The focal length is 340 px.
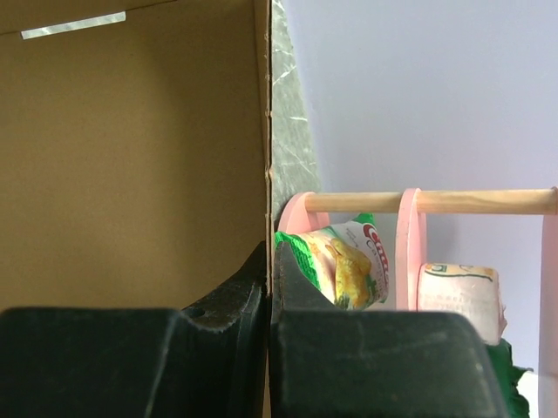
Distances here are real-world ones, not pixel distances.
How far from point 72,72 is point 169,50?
56 millimetres

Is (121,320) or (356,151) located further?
(356,151)

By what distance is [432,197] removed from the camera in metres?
0.449

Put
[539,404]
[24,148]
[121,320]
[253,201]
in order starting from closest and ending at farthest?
[121,320], [253,201], [24,148], [539,404]

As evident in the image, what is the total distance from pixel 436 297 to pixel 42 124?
17.90 inches

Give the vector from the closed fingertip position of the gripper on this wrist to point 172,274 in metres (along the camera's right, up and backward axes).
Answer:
(-0.052, -0.016, -0.024)

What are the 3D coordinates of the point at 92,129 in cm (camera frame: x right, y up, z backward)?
(-10.1, 4.1, -17.8)

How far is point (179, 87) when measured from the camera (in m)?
0.170

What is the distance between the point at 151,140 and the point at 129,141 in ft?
0.040

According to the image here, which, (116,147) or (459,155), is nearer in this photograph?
(116,147)

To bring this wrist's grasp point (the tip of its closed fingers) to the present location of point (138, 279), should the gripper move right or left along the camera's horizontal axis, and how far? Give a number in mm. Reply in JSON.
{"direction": "left", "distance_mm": 71}

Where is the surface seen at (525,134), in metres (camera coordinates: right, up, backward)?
(0.345, 0.104, -0.489)

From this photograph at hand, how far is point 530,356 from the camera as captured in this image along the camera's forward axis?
645 millimetres

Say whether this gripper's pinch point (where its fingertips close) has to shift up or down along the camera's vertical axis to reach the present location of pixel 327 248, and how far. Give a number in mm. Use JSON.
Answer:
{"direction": "down", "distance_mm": 38}

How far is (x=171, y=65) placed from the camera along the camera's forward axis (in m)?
0.170

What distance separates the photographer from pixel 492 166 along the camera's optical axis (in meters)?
0.529

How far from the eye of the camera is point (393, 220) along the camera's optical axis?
0.657m

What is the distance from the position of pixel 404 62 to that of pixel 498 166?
21.7 centimetres

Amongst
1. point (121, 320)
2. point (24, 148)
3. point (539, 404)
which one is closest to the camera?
point (121, 320)

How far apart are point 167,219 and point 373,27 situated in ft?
1.569

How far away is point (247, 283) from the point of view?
3.76 inches

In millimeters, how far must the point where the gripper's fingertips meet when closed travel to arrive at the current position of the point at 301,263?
300

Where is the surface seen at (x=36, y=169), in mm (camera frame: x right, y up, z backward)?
(-132, 20, -179)

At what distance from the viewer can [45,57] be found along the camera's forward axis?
183 millimetres

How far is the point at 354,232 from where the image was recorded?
553mm

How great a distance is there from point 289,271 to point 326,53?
1.759ft

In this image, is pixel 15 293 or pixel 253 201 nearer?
pixel 253 201
